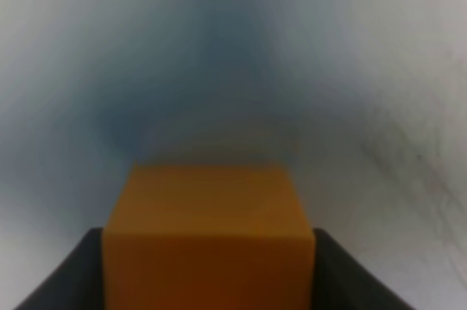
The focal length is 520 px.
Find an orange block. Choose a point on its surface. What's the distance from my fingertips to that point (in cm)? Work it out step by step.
Where the fingertips would meet: pixel (211, 247), depth ≈ 12.4 cm
Orange block: pixel (208, 244), depth ≈ 9.9 cm
Forward = object depth − fingertip depth = 9.9 − 12.4 = -2.5 cm
Right of the fingertips ≈ -0.1 cm
Down from the fingertips ≈ -0.7 cm
Straight-line distance = √(forward² + right² + down²) = √((-2.5)² + (-0.1)² + (-0.7)²) = 2.6 cm
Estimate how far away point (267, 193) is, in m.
0.126
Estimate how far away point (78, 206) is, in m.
0.154
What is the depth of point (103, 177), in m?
0.152
